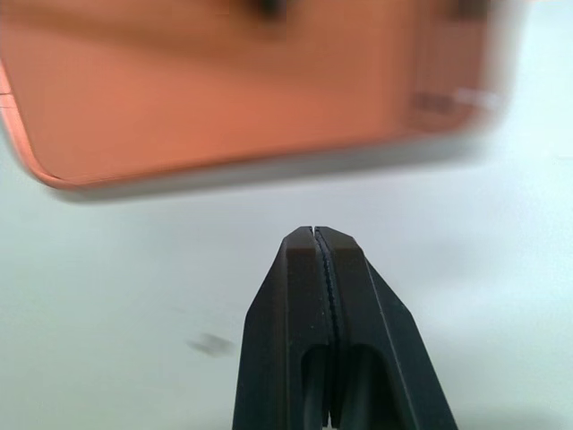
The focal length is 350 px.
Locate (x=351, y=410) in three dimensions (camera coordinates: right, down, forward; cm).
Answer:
(1.2, 3.5, 6.2)

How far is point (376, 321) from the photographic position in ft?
0.205

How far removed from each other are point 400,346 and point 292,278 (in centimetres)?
2.3

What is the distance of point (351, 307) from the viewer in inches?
2.52

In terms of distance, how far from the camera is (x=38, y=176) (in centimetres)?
11.5

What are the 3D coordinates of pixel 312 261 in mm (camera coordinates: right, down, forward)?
(6, 10, 75)

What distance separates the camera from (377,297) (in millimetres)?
67

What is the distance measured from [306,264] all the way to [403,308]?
0.068 ft

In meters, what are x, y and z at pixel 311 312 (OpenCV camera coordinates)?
(0.005, 0.017, 0.063)

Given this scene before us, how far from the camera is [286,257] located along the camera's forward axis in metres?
0.076

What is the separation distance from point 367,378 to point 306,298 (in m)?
0.017

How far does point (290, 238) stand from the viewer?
0.084m

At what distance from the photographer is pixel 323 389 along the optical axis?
0.205 ft

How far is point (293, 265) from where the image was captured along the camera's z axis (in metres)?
0.073

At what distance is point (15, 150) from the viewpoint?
0.377ft
